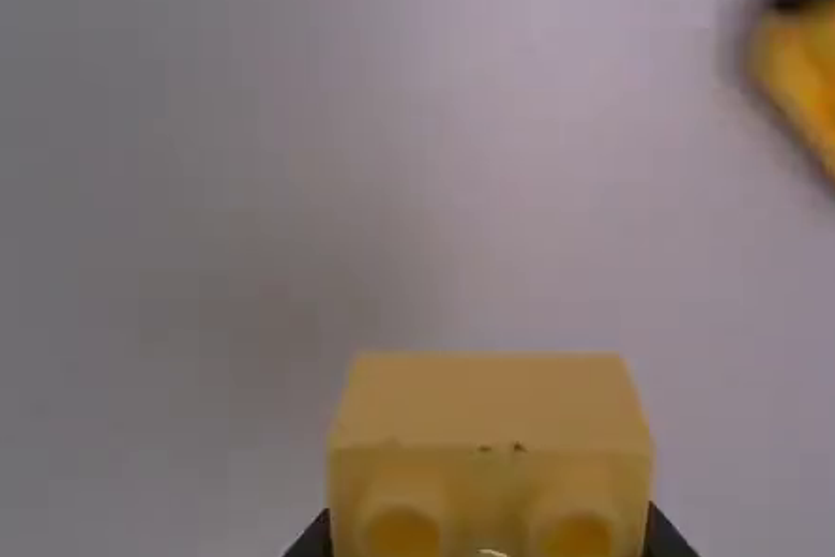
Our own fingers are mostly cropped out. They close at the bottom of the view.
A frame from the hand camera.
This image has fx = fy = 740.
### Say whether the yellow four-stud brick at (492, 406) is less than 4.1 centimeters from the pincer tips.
Yes

